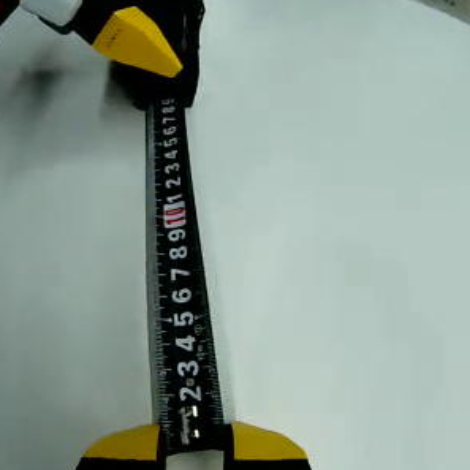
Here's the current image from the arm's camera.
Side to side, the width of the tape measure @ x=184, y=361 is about two centimetres.
